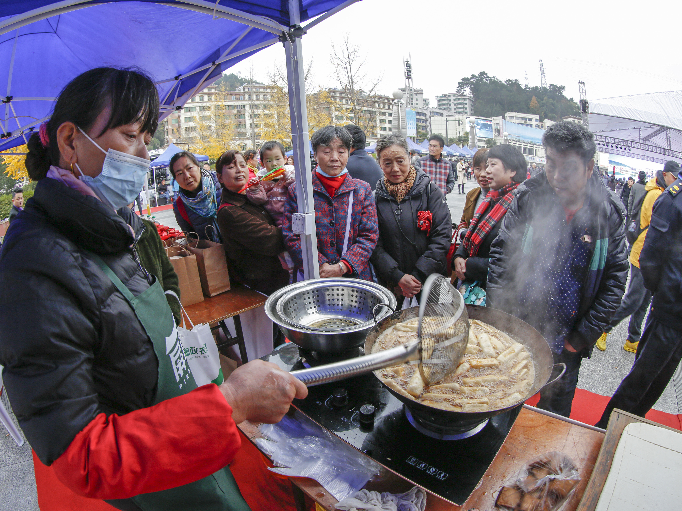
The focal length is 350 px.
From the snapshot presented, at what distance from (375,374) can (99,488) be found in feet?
2.80

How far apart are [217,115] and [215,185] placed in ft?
90.7

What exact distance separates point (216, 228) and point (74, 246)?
8.80ft

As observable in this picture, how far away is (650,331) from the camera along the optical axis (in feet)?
8.63

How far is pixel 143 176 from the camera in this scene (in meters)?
1.24

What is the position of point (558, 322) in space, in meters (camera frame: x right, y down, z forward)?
(1.34, 0.42, 2.27)

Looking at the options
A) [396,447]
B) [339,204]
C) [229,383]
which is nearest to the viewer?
[229,383]

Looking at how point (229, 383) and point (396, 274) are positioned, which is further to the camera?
point (396, 274)

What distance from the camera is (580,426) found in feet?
4.96

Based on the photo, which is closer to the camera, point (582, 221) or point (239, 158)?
point (582, 221)

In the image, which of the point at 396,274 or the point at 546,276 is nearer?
the point at 546,276

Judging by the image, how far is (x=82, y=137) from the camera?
1.09m

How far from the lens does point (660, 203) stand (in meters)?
2.65

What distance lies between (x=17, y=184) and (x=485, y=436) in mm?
26697

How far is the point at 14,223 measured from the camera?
0.93 m

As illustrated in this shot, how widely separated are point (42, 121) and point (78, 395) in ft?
16.8

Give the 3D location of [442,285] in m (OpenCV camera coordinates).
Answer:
(0.38, 0.11, 1.35)

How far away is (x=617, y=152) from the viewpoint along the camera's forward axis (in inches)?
196

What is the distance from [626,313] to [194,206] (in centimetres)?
475

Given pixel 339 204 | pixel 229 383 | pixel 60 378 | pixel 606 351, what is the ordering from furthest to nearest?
pixel 606 351 → pixel 339 204 → pixel 229 383 → pixel 60 378

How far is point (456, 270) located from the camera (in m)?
3.10

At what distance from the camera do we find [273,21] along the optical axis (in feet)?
8.59

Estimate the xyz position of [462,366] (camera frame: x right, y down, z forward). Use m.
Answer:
(0.49, 0.45, 1.45)
